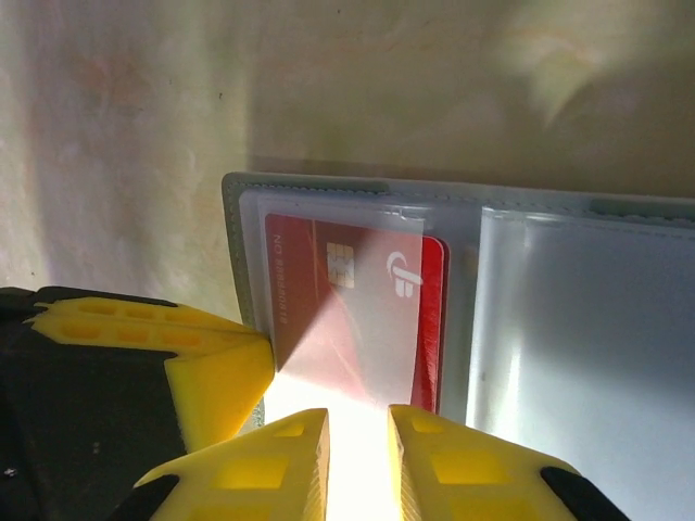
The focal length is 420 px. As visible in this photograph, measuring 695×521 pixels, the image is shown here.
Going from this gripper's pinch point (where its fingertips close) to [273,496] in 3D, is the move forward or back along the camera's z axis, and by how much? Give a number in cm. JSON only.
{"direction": "back", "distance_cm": 3.5}

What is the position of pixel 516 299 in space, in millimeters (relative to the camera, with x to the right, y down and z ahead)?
(32, 7, 81)

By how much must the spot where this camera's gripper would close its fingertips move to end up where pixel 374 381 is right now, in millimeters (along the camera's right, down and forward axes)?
(4, -5, 16)

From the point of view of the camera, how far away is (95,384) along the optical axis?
0.311 feet

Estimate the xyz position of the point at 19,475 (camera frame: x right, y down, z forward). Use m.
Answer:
(-0.076, 0.049, 0.096)

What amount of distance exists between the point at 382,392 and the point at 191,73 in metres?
0.118

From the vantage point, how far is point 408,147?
9.8 centimetres

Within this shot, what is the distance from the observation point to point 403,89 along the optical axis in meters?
0.095

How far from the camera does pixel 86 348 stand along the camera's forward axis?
0.318 feet

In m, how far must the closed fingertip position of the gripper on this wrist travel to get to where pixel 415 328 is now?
0.025

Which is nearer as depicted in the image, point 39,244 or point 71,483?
point 71,483

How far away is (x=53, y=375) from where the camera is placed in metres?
0.091

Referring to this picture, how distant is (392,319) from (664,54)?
0.070m

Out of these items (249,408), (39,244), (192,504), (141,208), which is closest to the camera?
(192,504)

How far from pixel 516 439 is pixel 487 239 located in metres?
0.044

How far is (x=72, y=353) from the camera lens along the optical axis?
0.093m

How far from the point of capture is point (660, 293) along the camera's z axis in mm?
67

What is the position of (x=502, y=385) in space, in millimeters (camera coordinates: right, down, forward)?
(32, 26, 88)

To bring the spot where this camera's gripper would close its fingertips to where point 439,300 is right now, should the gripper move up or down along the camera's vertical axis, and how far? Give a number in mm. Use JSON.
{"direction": "up", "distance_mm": 28}

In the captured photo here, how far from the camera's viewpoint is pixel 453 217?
0.086 metres

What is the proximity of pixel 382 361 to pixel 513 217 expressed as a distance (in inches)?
1.87

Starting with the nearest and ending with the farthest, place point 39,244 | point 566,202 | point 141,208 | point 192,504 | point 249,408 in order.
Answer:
1. point 192,504
2. point 566,202
3. point 249,408
4. point 141,208
5. point 39,244

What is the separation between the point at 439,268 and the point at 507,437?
1.56 inches

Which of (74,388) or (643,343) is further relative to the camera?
(74,388)

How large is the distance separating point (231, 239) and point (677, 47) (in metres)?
0.126

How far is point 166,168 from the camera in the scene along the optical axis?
0.163 m

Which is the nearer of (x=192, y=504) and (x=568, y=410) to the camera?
(x=192, y=504)
